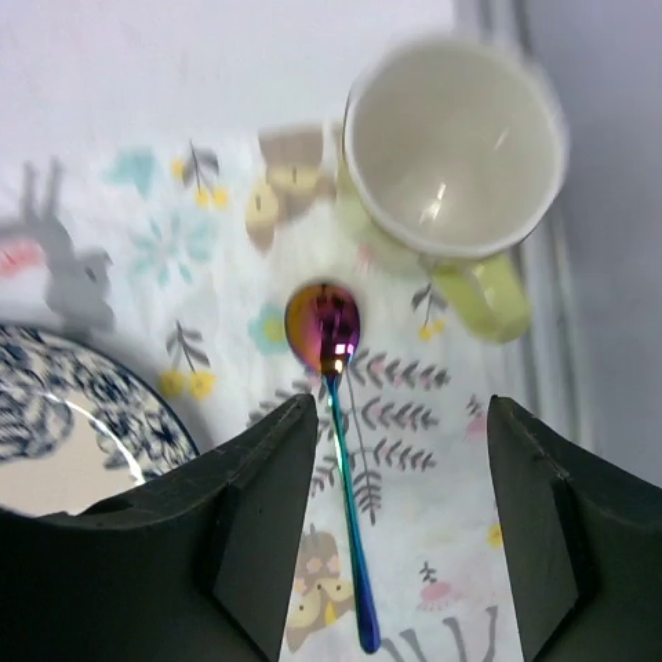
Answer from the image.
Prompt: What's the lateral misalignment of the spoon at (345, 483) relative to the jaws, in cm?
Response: 3.0 cm to the left

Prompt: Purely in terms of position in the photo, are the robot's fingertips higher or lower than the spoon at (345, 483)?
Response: higher

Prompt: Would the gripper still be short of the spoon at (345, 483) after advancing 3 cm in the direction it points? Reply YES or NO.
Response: YES

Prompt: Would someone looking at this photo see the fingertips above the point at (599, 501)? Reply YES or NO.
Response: YES

